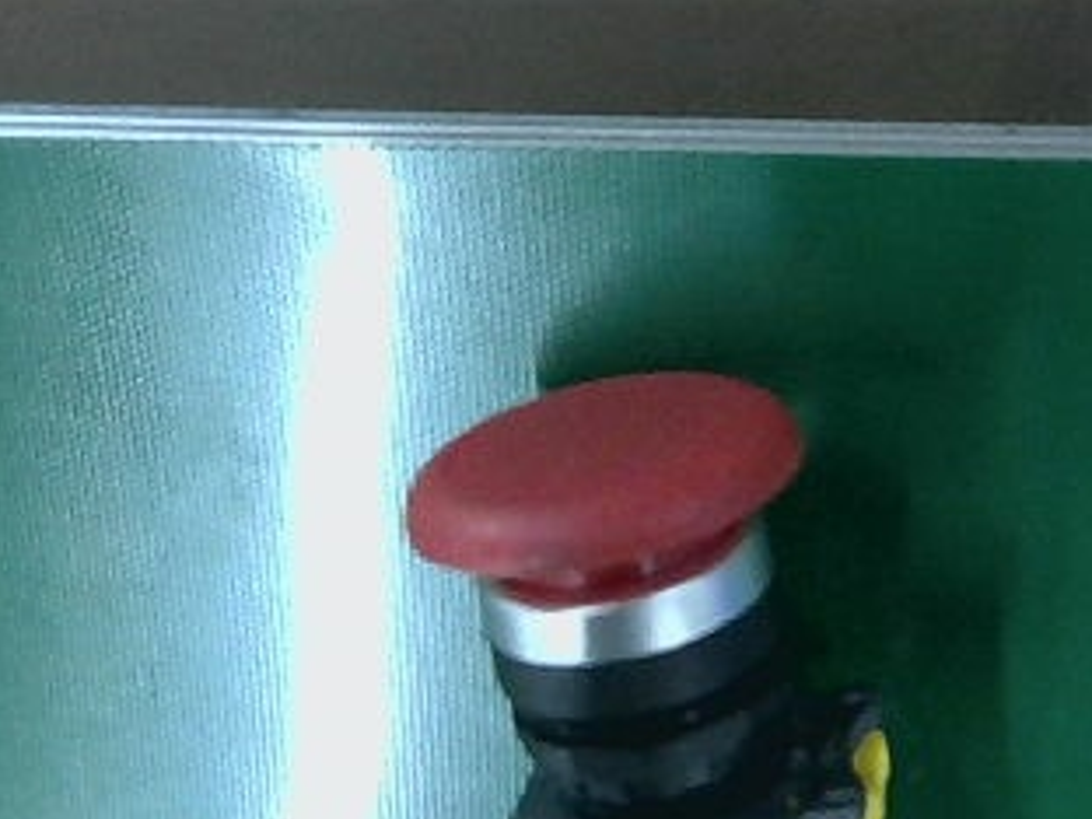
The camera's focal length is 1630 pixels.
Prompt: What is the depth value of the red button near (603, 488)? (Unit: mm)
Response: About 150 mm

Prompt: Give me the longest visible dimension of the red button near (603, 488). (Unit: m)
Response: About 0.038 m

